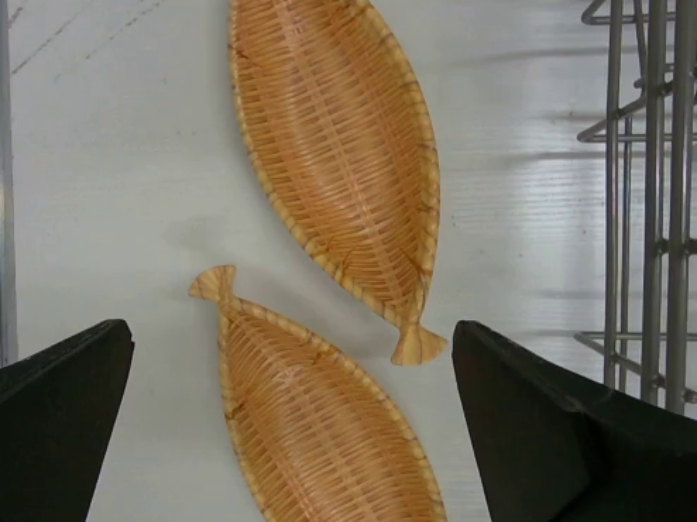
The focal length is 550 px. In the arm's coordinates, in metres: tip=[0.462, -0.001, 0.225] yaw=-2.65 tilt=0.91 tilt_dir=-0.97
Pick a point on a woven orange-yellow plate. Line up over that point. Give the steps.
Woven orange-yellow plate: at (333, 116)
Spot straight below the gripper: (354, 301)
Error right in the picture ~ -0.012 m
Error up in the picture ~ 0.116 m
Picture right, in the arm's axes = (cos(yaw), sin(yaw)) = (cos(-2.65), sin(-2.65)) = (-0.882, -0.472)
Picture up, in the arm's axes = (-sin(yaw), cos(yaw)) = (0.472, -0.882)
Move = error right * picture right + error up * picture up = -0.012 * (-0.882, -0.472) + 0.116 * (0.472, -0.882) = (0.065, -0.097) m
New position = tip + move = (0.462, -0.001) + (0.065, -0.097) = (0.527, -0.098) m
Distance to move = sqrt(0.065**2 + (-0.097)**2) = 0.117 m
Lined up before moving (within 0.02 m)? 0.117 >= 0.02, so no
